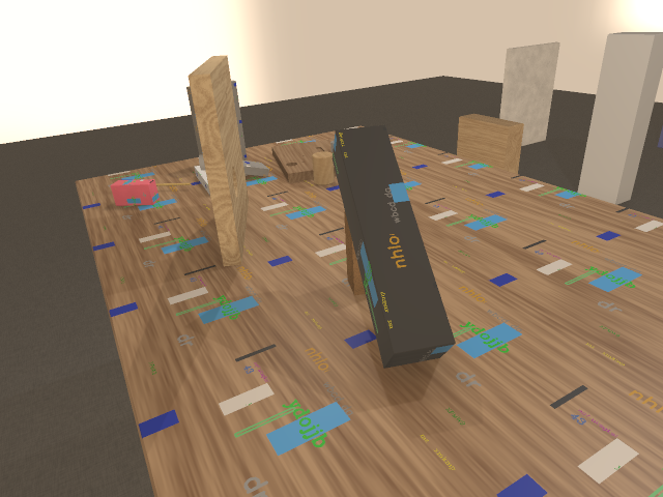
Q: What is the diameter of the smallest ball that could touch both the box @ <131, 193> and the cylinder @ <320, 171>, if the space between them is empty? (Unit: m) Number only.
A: 0.252
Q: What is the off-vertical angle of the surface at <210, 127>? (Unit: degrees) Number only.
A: 0
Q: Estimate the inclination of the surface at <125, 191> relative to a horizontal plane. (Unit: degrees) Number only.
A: 89
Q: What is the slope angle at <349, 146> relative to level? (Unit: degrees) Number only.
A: 36
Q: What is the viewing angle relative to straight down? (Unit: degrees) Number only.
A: 63
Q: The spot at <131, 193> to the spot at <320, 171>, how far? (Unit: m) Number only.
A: 0.299
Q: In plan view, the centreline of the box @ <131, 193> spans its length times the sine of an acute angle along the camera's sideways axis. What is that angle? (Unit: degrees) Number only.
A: 83
